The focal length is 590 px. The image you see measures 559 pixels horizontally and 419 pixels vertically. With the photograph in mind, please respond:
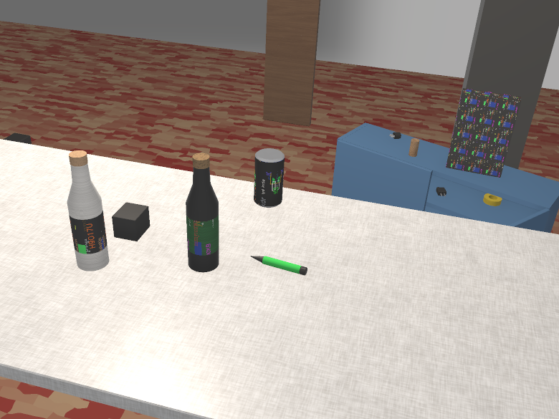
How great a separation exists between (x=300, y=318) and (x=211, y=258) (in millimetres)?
213

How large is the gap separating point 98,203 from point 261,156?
15.20 inches

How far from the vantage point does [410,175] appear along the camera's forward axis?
2151mm

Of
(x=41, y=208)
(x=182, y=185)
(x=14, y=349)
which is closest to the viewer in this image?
(x=14, y=349)

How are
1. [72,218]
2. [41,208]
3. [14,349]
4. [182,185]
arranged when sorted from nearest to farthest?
[14,349]
[72,218]
[41,208]
[182,185]

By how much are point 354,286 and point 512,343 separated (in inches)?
11.38

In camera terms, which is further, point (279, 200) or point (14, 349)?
point (279, 200)

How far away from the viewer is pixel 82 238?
107.5cm

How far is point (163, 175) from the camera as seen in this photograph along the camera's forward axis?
1.457 meters

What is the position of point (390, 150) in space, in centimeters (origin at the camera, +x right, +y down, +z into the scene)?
(42.0, -22.6, 223.4)

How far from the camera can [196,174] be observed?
1036mm

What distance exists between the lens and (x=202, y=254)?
43.48 inches

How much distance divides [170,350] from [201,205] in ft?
0.856

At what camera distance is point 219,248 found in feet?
3.923

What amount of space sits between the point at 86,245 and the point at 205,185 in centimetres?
25.1

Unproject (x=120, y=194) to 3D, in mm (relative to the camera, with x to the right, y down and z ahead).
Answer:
(-369, -35, 1366)

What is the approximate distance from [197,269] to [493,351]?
54.6cm

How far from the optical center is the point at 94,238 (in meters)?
1.080

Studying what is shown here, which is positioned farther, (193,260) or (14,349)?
(193,260)

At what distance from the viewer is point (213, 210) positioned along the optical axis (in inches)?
42.03

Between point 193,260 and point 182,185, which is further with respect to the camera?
point 182,185

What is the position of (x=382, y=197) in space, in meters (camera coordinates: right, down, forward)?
(0.396, -0.047, 2.265)

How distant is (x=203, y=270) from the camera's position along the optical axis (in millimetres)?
1123
